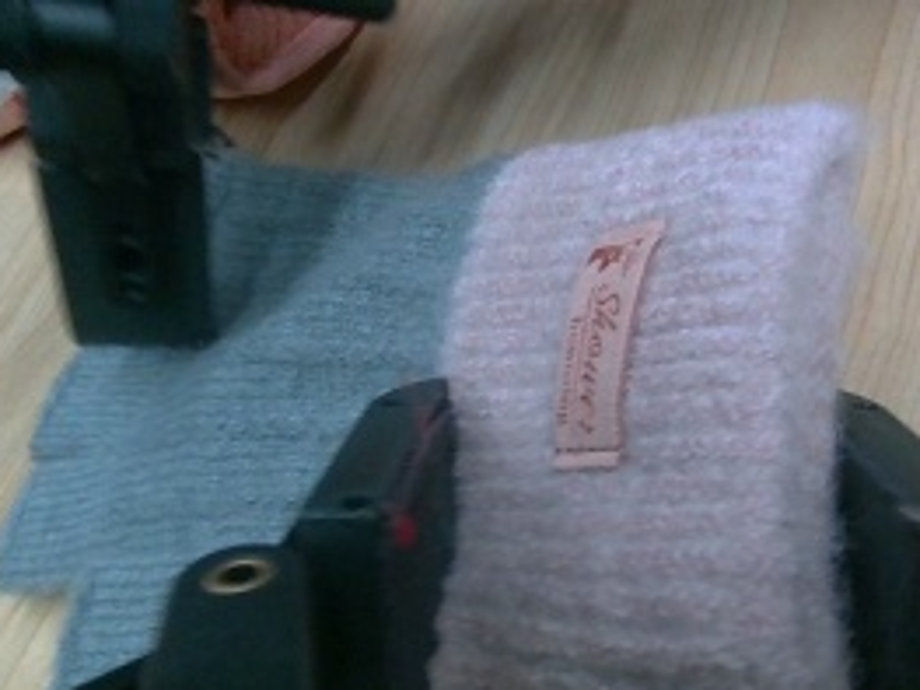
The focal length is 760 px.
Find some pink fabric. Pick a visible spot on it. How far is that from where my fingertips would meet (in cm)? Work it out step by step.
Where the fingertips would meet: at (614, 471), depth ≈ 11.4 cm
Pink fabric: at (638, 621), depth ≈ 7.9 cm
Forward = object depth - fingertip depth = 7.9 - 11.4 = -3.5 cm
Right of the fingertips ≈ 0.0 cm
Down from the fingertips ≈ 1.3 cm
Total distance = √(forward² + right² + down²) = √((-3.5)² + 0.0² + 1.3²) = 3.7 cm
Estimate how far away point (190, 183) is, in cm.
11.0
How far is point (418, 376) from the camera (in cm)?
12.3
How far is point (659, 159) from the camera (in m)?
0.10
